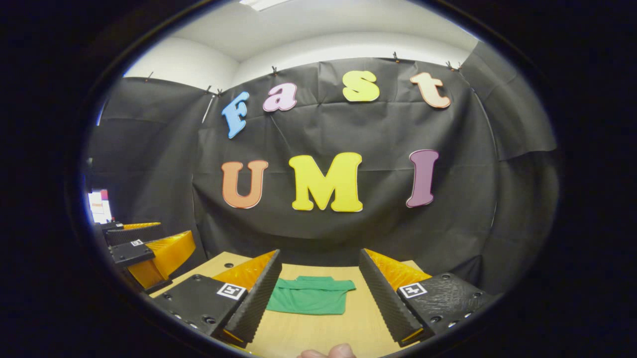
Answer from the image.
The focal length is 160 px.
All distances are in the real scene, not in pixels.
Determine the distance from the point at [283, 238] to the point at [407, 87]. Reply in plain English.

Straight-line distance, the point at [283, 238] to the point at [407, 87]: 1.152 m.

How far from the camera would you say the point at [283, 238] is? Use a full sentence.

The distance between the lens and the point at [283, 238] is 0.789 m.

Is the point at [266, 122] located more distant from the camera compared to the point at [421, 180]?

yes

